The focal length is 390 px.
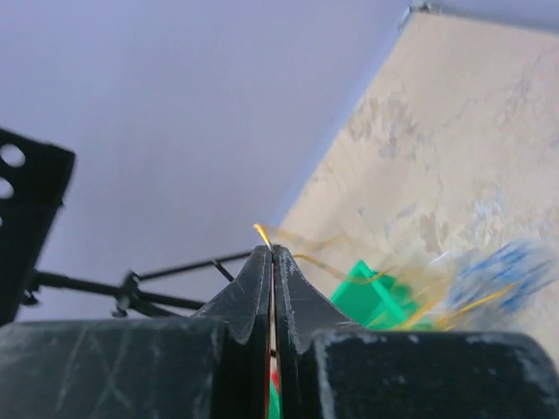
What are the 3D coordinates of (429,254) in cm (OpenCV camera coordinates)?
(20.4, 6.1, 52.7)

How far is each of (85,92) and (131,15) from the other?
0.485 ft

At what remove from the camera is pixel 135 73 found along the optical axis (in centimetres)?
64.6

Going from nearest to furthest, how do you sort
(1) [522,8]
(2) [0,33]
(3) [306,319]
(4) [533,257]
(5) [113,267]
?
(3) [306,319], (4) [533,257], (1) [522,8], (2) [0,33], (5) [113,267]

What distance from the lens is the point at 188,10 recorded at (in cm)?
62.1

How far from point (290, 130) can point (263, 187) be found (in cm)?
13.5

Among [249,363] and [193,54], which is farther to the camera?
[193,54]

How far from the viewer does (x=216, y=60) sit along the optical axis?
0.67 m

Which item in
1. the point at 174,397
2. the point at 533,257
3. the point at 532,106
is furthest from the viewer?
the point at 532,106

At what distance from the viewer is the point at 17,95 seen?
60.9 cm

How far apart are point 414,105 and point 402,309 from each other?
0.35 meters

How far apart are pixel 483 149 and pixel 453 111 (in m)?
0.09

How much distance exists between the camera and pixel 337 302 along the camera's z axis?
21.11 inches

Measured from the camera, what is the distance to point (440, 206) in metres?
0.54

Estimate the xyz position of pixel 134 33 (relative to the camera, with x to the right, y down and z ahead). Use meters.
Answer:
(-0.233, -0.284, 0.616)

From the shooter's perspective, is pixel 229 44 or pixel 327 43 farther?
pixel 327 43

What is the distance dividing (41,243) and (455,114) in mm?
590

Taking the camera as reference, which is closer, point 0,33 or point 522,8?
point 522,8

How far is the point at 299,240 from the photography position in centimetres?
77.5

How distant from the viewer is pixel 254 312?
0.08 m

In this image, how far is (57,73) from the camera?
2.005 ft

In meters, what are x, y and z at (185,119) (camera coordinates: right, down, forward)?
(-0.172, -0.165, 0.709)

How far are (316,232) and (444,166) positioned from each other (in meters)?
0.27
